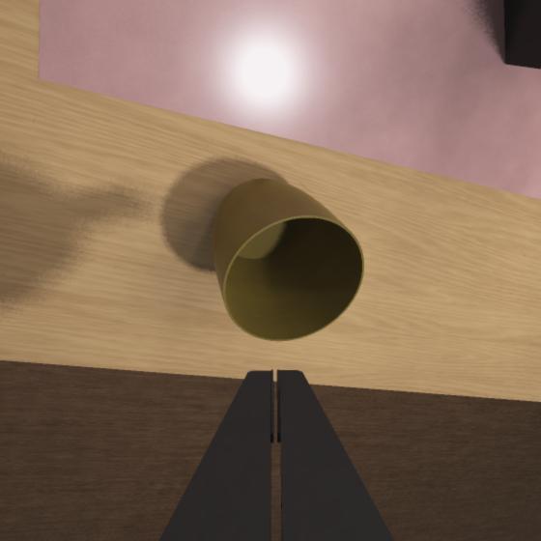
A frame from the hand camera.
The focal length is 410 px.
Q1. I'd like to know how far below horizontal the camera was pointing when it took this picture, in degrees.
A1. roughly 55°

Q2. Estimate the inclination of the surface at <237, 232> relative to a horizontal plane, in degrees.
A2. roughly 89°

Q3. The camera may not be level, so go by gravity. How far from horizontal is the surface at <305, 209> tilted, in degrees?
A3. roughly 89°

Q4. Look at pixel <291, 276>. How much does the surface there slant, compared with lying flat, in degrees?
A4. roughly 82°

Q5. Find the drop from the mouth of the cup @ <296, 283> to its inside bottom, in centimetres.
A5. roughly 7.1 cm

